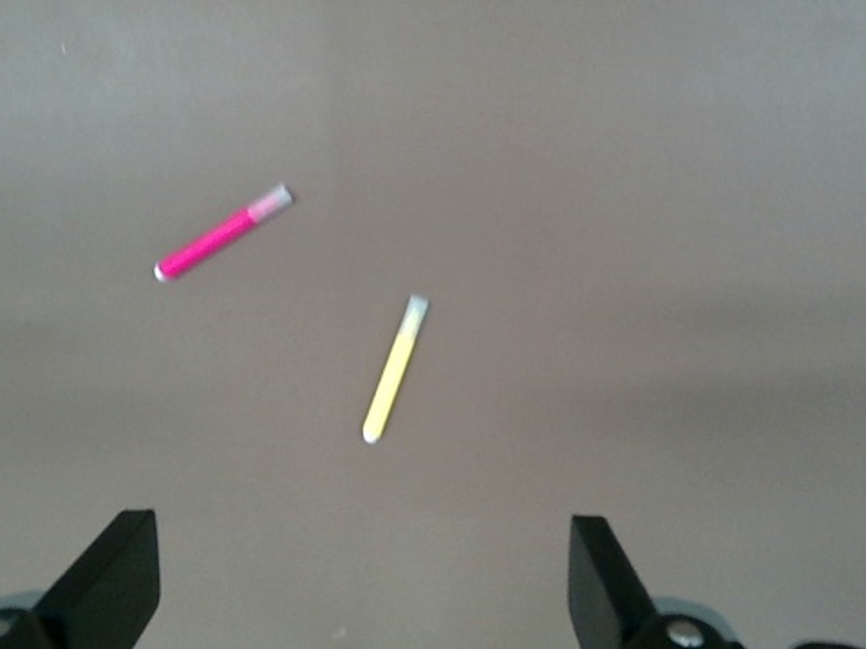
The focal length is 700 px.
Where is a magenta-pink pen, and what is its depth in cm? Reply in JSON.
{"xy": [219, 232], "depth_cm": 58.2}
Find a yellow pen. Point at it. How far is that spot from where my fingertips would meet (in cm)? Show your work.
Where the fingertips would meet: pixel (370, 530), depth ≈ 16.4 cm
Yellow pen: pixel (395, 369), depth ≈ 60.1 cm
Forward = object depth - fingertip depth = 60.1 - 16.4 = 43.7 cm
Right of the fingertips ≈ -0.8 cm
Down from the fingertips ≈ 2.1 cm
Total distance = √(forward² + right² + down²) = √(43.7² + (-0.8)² + 2.1²) = 43.8 cm
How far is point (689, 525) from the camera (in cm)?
62.0
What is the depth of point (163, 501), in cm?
63.6
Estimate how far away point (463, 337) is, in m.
0.598
